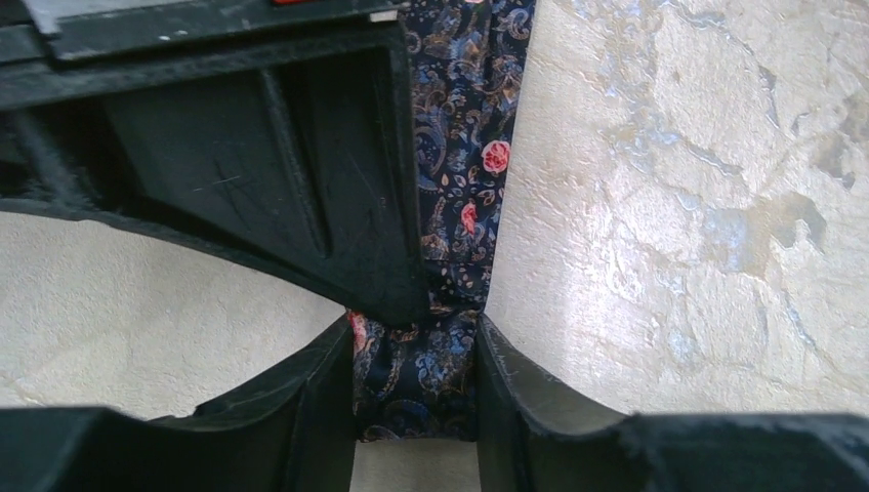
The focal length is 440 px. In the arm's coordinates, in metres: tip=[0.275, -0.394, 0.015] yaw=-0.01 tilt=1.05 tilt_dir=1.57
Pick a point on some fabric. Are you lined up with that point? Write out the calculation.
Fabric: at (468, 35)
Going straight down, the gripper lands at: (418, 320)
Offset right in the image ≈ 0.018 m
Offset up in the image ≈ 0.105 m
Image right, in the arm's axes = (cos(yaw), sin(yaw)) = (cos(-0.01), sin(-0.01)) = (1.000, -0.010)
Image up, in the arm's axes = (-sin(yaw), cos(yaw)) = (0.010, 1.000)
Move = offset right × image right + offset up × image up = 0.018 × (1.000, -0.010) + 0.105 × (0.010, 1.000) = (0.019, 0.105) m
Goal = tip + move = (0.275, -0.394) + (0.019, 0.105) = (0.294, -0.289) m
Distance to move = √(0.019² + 0.105²) = 0.107 m
Lined up (within 0.02 m)? 0.107 ≥ 0.02, so no
